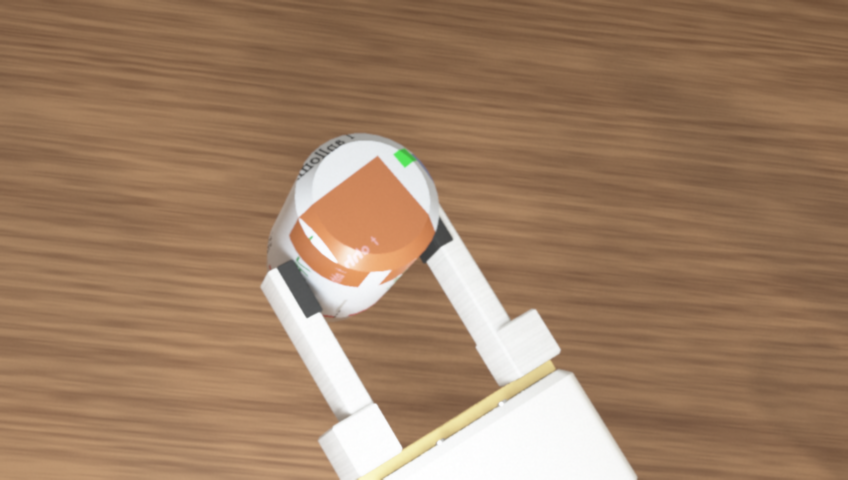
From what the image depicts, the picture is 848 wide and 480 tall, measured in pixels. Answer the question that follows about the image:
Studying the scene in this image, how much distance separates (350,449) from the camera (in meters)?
0.446

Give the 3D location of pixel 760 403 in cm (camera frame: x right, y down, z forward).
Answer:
(22.5, 10.9, 72.1)

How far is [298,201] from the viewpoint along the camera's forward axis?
44.4cm

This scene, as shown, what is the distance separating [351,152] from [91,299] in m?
0.304

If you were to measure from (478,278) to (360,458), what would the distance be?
100 millimetres

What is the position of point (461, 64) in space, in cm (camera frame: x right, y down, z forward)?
(2.8, -13.0, 79.6)

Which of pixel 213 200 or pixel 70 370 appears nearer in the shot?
pixel 70 370

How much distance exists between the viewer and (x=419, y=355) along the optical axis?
701mm

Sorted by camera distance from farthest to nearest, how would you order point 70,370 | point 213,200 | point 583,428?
point 213,200 → point 70,370 → point 583,428

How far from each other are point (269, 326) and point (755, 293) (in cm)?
33.7

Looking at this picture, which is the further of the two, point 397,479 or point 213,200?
point 213,200

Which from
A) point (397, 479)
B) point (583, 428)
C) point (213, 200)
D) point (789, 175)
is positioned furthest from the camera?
point (789, 175)

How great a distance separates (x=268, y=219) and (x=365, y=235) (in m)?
0.294

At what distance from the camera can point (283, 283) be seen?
465 millimetres

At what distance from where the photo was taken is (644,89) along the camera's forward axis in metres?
0.810

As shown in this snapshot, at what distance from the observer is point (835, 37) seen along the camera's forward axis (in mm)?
856

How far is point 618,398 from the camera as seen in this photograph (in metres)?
0.708

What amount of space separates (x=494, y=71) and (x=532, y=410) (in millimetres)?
382

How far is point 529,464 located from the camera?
463mm

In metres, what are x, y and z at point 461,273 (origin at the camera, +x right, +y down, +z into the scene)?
(0.017, 0.015, 0.491)

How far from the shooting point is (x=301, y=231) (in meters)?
0.445

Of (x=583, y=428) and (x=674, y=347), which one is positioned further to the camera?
(x=674, y=347)

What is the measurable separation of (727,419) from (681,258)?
0.116 meters
